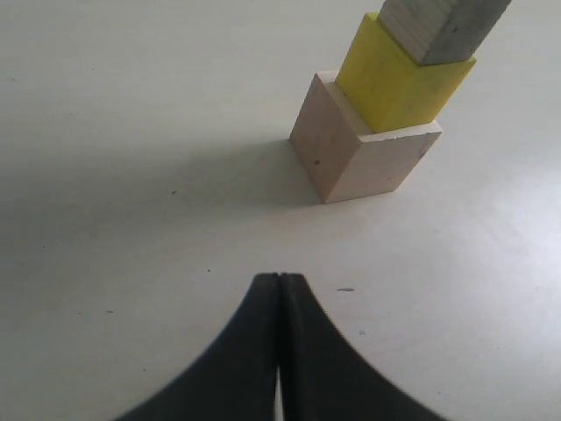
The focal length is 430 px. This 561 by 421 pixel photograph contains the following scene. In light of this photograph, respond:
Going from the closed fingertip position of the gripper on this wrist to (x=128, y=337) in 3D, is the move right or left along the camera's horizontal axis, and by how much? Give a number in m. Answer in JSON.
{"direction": "left", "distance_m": 0.093}

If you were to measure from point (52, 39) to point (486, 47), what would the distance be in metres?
0.555

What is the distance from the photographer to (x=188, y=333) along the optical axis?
276mm

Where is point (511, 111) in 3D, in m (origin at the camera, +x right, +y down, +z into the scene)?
(0.287, -0.098, 0.537)

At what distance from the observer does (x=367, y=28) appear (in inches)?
11.83

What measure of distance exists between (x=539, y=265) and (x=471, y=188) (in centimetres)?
9.1

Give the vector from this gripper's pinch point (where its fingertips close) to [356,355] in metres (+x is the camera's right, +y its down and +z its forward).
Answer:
(0.012, -0.003, -0.043)

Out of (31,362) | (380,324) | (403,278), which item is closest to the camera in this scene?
(31,362)

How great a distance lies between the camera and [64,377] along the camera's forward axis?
0.244 metres

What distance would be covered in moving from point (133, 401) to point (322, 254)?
0.163m

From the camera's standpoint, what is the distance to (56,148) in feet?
1.086

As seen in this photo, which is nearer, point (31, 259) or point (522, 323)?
point (31, 259)

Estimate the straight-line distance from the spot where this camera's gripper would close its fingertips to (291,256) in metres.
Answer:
0.211

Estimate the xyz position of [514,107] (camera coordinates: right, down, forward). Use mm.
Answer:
(295, -105, 546)

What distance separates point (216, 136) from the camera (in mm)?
382

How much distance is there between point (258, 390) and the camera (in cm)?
6.6

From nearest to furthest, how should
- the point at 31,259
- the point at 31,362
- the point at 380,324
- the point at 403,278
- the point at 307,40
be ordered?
the point at 31,362 → the point at 31,259 → the point at 380,324 → the point at 403,278 → the point at 307,40

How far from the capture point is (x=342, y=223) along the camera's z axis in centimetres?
36.2

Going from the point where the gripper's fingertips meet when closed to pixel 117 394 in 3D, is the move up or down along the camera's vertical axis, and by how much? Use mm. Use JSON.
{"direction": "down", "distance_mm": 83}

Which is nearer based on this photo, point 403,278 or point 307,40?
point 403,278

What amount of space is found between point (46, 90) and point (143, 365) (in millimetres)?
241

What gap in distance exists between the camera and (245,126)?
0.399 m

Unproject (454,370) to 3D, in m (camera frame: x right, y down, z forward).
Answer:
(0.125, 0.128, 0.310)

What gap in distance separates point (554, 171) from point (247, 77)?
35.5 cm

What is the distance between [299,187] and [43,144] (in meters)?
0.203

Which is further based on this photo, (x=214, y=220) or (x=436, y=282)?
(x=436, y=282)

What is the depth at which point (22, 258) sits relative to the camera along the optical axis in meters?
0.276
